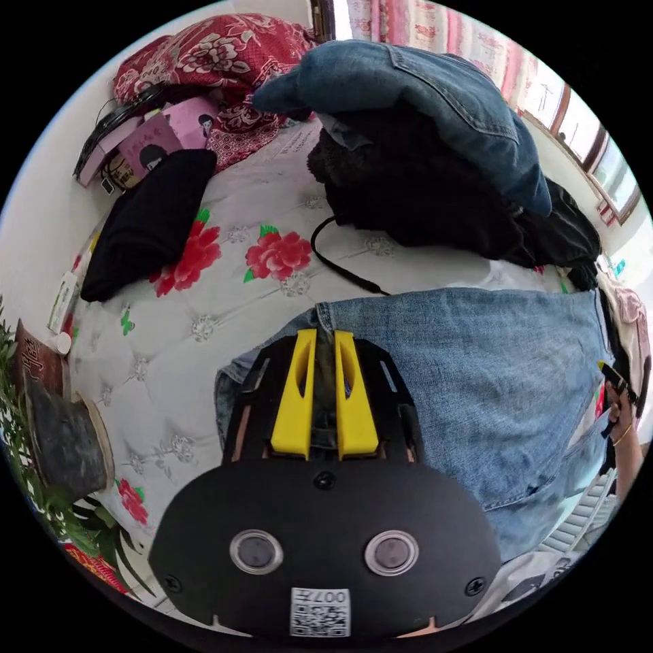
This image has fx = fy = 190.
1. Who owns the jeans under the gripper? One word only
Unknown
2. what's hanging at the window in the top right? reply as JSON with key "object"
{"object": "pink and white curtain"}
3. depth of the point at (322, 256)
roughly 21.5 centimetres
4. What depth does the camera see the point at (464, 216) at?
roughly 16.2 centimetres
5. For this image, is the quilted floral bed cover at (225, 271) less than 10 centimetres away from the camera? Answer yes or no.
no
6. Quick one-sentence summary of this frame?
A wide fisheye view from a black gripper with yellow fingers over a bed with a floral cover, with jeans and other clothes lying on it.
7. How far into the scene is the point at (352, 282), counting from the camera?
roughly 20.9 centimetres
